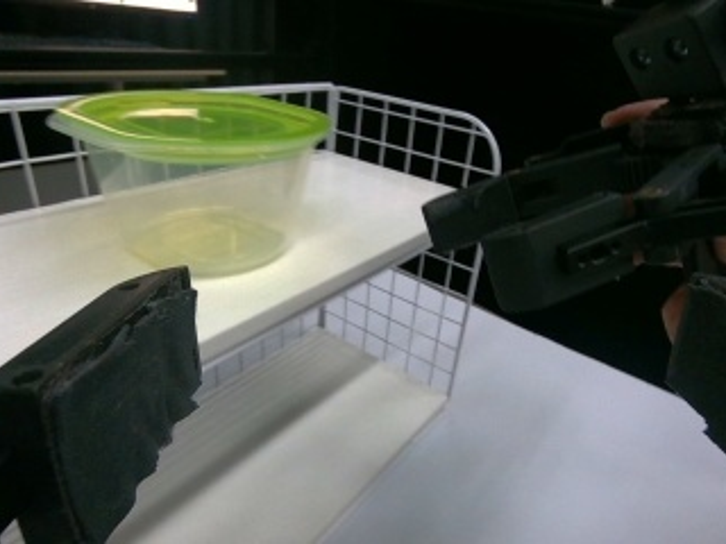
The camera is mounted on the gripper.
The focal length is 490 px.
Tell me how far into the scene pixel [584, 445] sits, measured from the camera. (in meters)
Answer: 0.413 m.
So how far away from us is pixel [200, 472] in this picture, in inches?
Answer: 13.6 in.
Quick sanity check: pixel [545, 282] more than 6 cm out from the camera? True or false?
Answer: True.
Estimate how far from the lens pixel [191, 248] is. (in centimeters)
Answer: 20.7 cm.
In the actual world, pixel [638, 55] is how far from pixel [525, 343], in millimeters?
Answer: 404 mm.
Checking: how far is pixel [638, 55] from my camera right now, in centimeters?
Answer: 17.3 cm.
